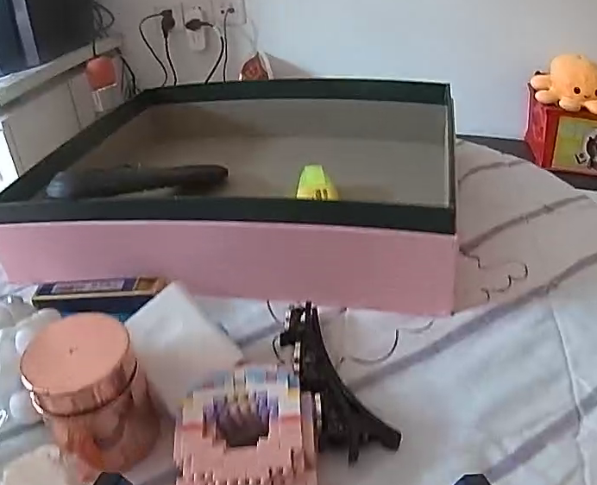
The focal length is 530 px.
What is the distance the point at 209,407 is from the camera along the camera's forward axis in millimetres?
184

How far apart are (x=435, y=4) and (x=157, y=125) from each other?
1002 millimetres

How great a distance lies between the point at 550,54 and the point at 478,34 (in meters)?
0.20

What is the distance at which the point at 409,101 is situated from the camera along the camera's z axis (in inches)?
17.28

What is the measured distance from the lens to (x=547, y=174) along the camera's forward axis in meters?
0.40

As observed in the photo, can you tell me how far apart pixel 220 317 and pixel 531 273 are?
17.4 centimetres

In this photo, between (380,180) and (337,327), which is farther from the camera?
(380,180)

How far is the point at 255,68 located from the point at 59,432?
127.6 centimetres

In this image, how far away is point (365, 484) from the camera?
0.583ft

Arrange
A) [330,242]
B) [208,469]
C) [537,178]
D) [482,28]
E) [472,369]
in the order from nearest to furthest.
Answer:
[208,469] < [472,369] < [330,242] < [537,178] < [482,28]

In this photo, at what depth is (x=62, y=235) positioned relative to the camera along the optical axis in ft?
0.96

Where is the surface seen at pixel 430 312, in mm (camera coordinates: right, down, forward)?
(66, 34, 258)

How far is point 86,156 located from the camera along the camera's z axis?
405mm

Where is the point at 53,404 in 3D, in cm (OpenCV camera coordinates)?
(-8.9, 5.5, 17.1)

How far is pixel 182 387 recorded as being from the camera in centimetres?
20.6

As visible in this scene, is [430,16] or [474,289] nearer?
[474,289]

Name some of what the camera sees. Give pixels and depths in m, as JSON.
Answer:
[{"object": "yellow plush", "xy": [584, 85], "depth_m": 1.045}, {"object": "black tower model", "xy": [334, 378], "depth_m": 0.213}, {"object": "rose-gold round tin", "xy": [88, 387], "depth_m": 0.171}, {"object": "pink brick-built model", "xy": [243, 438], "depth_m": 0.181}]

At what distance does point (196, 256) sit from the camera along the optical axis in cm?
27.7
